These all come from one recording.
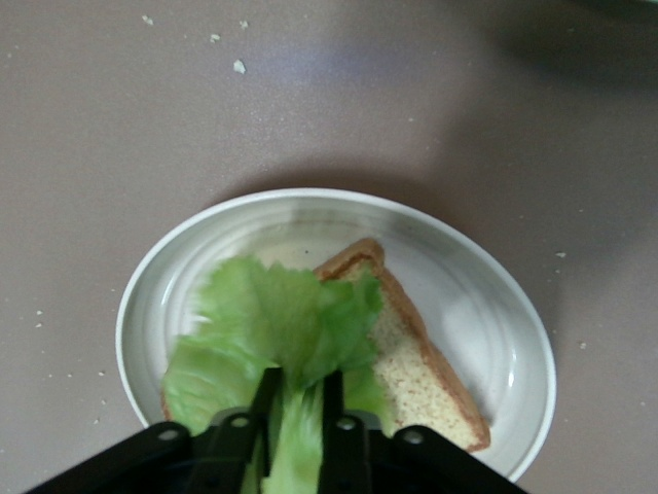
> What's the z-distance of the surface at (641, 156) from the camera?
14.7 cm.
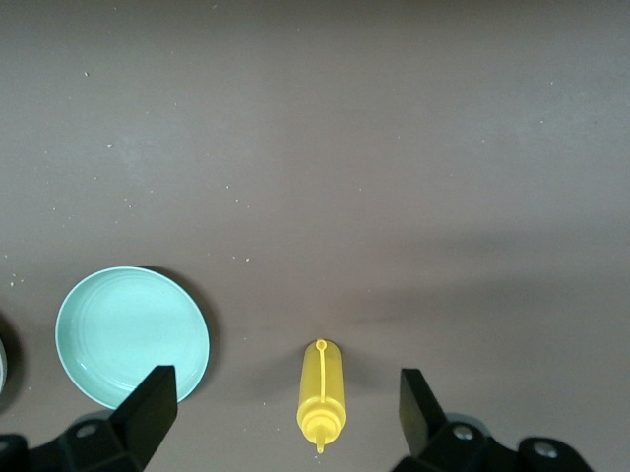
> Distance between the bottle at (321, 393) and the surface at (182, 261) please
24.6 cm.
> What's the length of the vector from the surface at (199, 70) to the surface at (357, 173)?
22.9 cm.
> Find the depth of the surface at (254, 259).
49.1 cm.
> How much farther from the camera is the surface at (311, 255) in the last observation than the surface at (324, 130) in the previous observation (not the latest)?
32.7 cm.
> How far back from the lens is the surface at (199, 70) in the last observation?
45.8 cm.
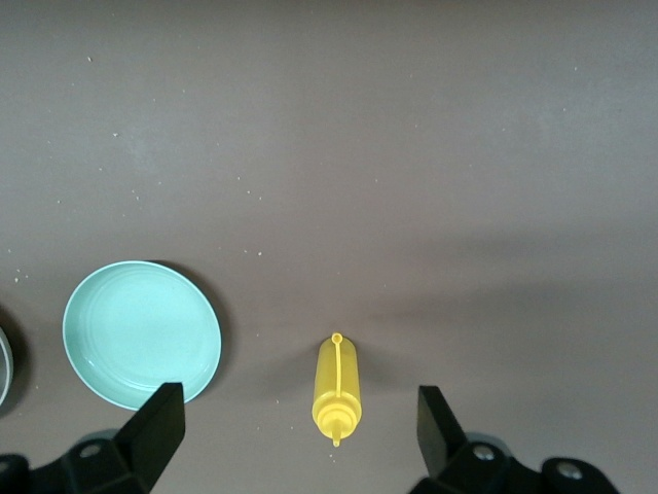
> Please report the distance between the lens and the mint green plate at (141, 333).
51.3 cm.
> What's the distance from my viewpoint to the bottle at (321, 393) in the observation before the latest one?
38.4 cm.
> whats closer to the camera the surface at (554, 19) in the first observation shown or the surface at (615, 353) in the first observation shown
The surface at (554, 19) in the first observation shown.
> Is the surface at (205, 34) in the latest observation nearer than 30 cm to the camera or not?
No.
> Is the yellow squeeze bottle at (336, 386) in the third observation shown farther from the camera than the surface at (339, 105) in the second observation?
No.
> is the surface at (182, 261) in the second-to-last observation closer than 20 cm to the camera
No.
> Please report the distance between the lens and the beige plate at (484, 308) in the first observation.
17.4 cm.
